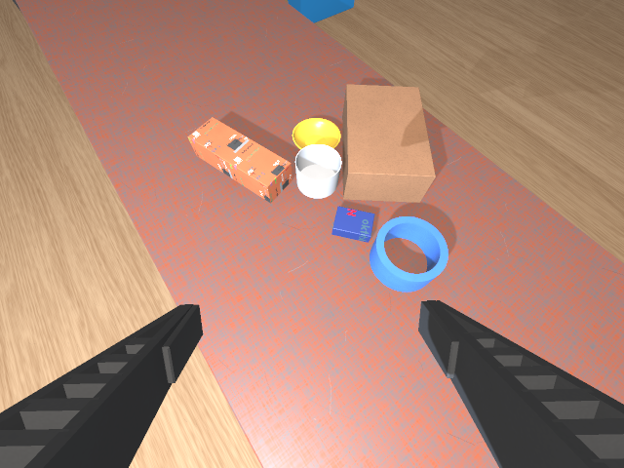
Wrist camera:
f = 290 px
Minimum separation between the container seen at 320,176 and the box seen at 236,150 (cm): 0.7cm
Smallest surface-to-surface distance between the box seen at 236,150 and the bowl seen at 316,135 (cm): 5.0cm
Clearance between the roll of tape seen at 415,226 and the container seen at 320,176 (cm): 10.7cm
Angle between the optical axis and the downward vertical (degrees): 27°
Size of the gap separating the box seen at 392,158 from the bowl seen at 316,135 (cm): 0.6cm
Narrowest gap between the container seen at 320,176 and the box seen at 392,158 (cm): 0.8cm
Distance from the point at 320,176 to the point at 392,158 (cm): 12.5cm
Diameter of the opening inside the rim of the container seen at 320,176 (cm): 7.1cm
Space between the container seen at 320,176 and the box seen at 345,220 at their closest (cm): 3.4cm
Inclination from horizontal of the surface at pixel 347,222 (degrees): 0°
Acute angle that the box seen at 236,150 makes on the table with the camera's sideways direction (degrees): 36°
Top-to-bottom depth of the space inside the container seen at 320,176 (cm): 4.7cm
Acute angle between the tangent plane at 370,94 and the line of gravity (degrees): 90°
